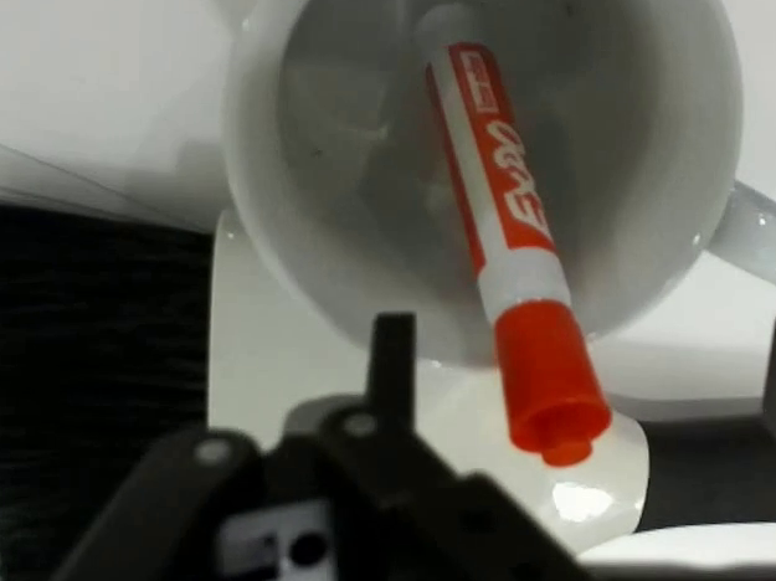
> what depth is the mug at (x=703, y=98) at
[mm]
176
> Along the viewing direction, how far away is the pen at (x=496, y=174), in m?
0.193
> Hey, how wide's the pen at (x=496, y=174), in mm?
17
